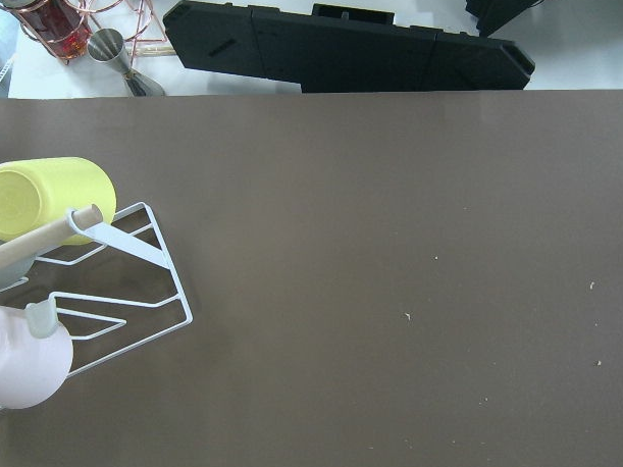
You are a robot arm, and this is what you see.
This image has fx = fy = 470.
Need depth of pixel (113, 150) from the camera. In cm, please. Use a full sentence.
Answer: The camera sees pixel (113, 150) at a depth of 51.0 cm.
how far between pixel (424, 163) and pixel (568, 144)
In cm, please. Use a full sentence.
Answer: From pixel (424, 163) to pixel (568, 144) it is 14.7 cm.
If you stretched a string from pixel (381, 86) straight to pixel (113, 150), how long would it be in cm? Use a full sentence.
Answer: The straight-line distance between pixel (381, 86) and pixel (113, 150) is 31.0 cm.
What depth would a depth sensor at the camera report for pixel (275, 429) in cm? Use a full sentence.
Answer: The z-distance from the camera to pixel (275, 429) is 43.9 cm.
